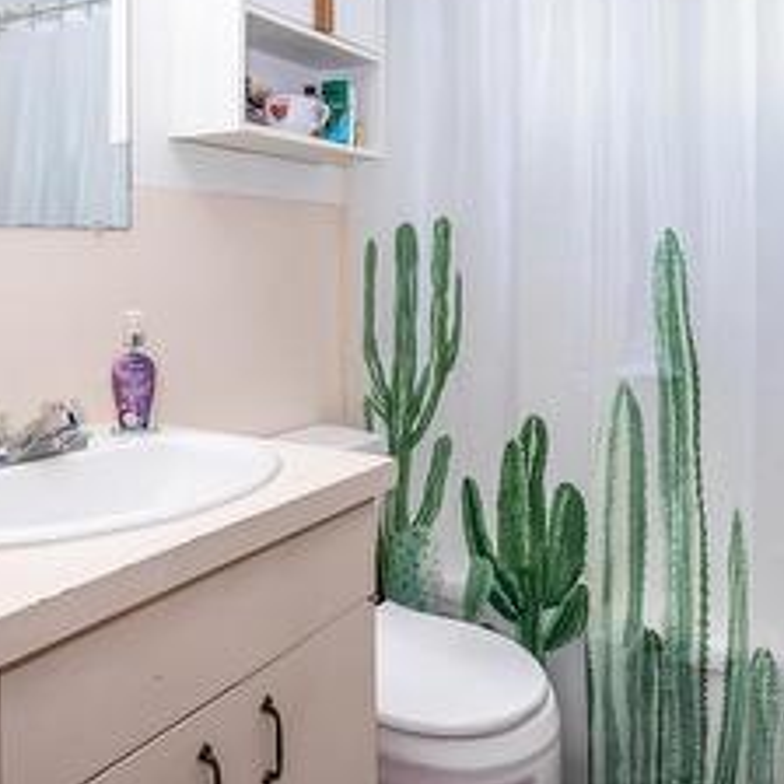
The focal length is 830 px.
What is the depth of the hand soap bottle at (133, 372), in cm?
137.2
